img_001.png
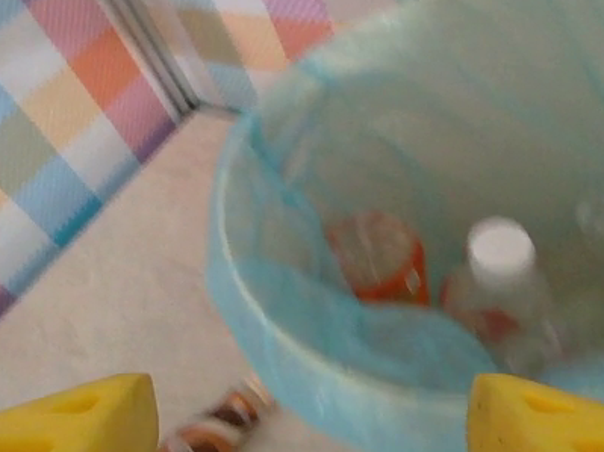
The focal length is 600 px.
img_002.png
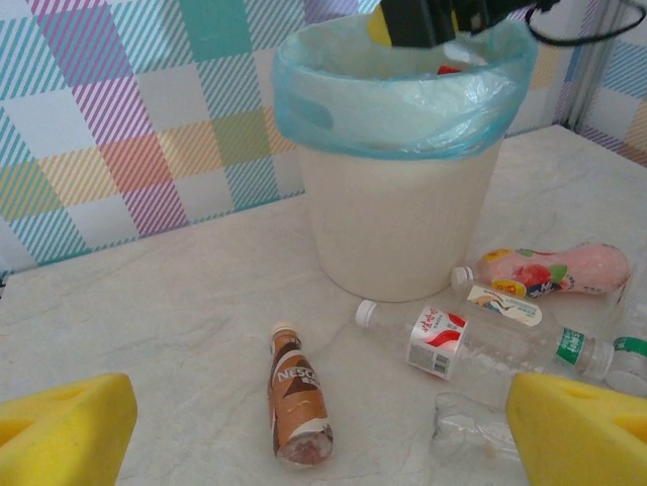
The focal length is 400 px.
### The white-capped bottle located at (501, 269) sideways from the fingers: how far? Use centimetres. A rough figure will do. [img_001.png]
Best guess: 10cm to the right.

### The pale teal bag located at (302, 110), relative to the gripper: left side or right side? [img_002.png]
That's left.

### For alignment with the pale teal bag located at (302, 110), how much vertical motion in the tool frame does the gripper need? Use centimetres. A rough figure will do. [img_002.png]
Shift 2cm up to line up.

